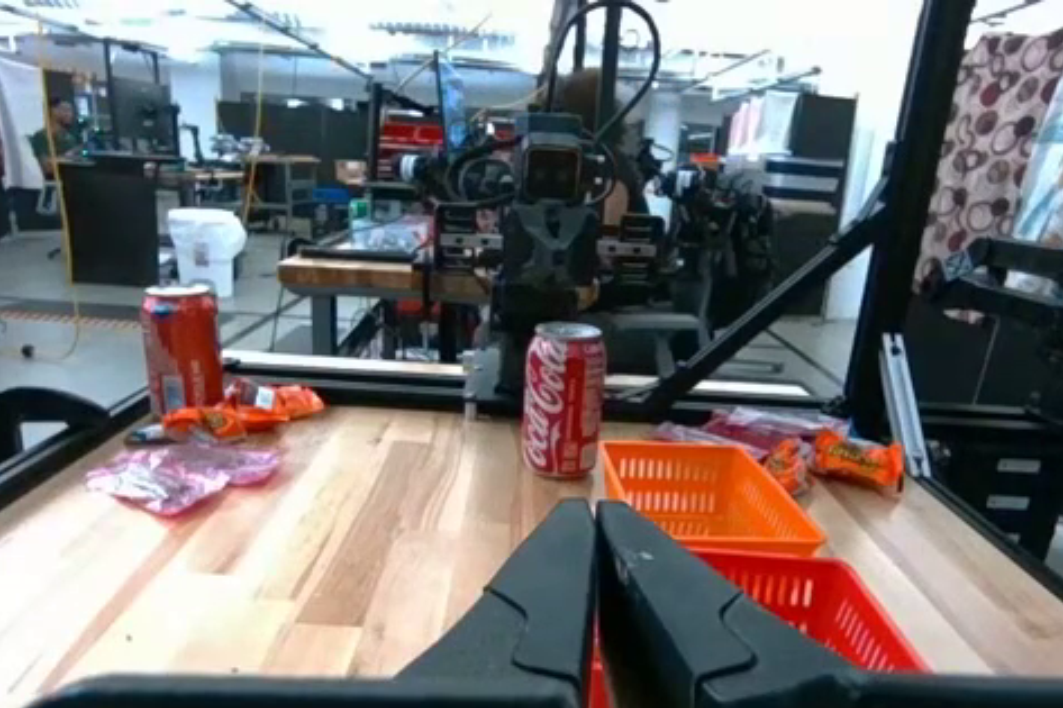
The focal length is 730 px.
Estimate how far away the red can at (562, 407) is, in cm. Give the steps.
Real size ≈ 12.7 cm
Endpoints: (558, 475), (568, 322)
Size in pixels = sqrt((568 - 558)^2 + (475 - 322)^2) = 153 px
Distance from the camera = focal length * real size / size in pixels = 730 * 12.7 / 153 = 60.6 cm
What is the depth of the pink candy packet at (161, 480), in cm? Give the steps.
Real size ≈ 13.0 cm
Endpoints: (86, 480), (261, 480)
Size in pixels = 261 - 86 = 175 px
Distance from the camera = focal length * real size / size in pixels = 730 * 13.0 / 175 = 54.2 cm
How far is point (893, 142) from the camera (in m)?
0.699
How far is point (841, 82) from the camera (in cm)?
438.9
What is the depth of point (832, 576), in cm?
39.4
